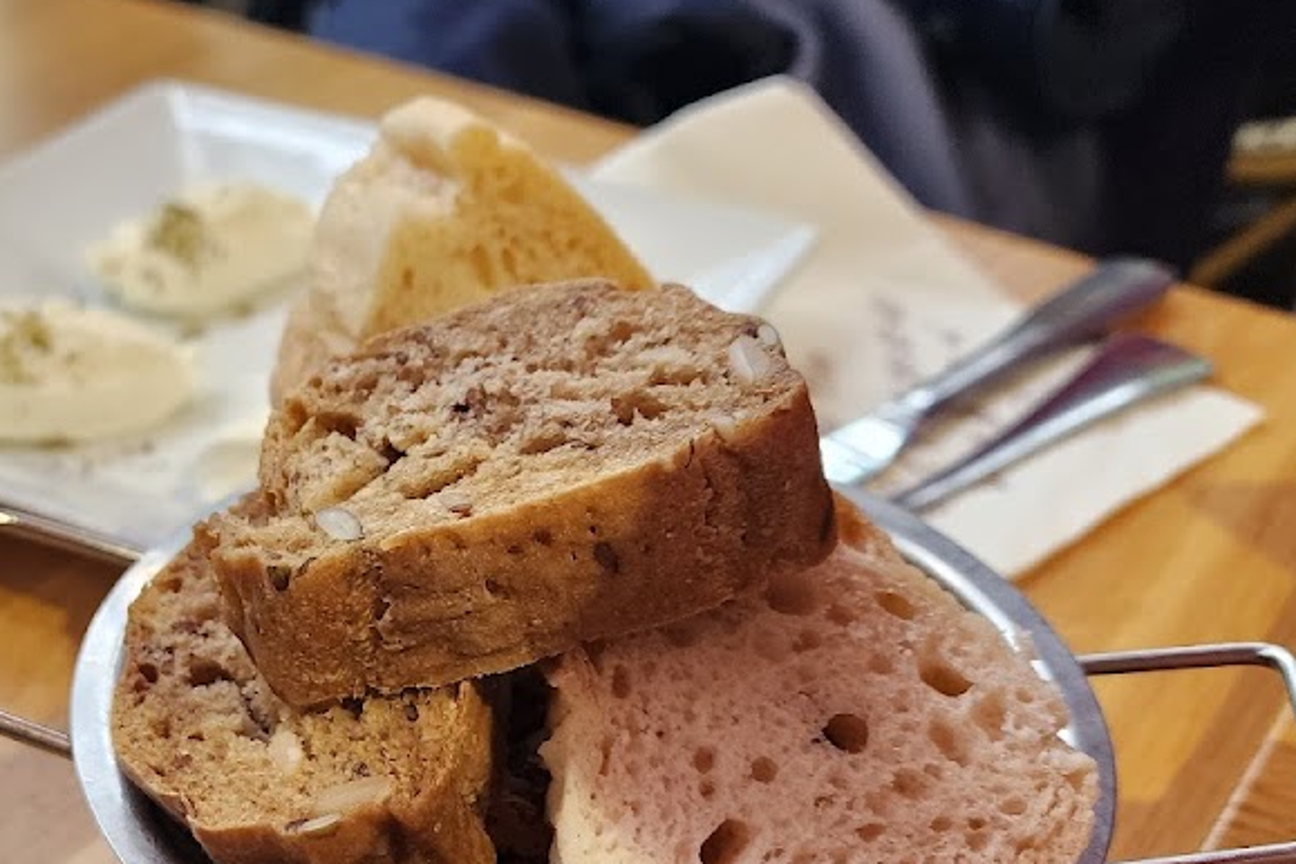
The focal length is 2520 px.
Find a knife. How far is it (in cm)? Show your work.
Position in the image: (994, 363)
Endpoints: (824, 468), (1165, 263)
Size in pixels = √((1165 - 824)² + (468 - 263)²) = 398 px
Real size ≈ 8.2 cm
Distance = focal length · real size / size in pixels = 2520 · 8.2 / 398 = 51.9 cm
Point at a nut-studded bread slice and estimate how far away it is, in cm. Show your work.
Position in the image: (515, 486)
Endpoints: (220, 578), (806, 401)
Size in pixels = √((806 - 220)² + (578 - 401)²) = 612 px
Real size ≈ 8.3 cm
Distance = focal length · real size / size in pixels = 2520 · 8.3 / 612 = 34.2 cm
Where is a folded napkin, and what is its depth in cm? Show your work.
Position in the image: (912, 321)
Endpoints: (674, 115), (1127, 502)
Size in pixels = √((1127 - 674)² + (502 - 115)²) = 596 px
Real size ≈ 13.0 cm
Distance = focal length · real size / size in pixels = 2520 · 13.0 / 596 = 55.0 cm
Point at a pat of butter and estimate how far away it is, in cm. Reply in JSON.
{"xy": [41, 377], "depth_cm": 50.1}
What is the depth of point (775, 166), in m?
0.581
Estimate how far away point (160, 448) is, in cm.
51.1
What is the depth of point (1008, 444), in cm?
50.2
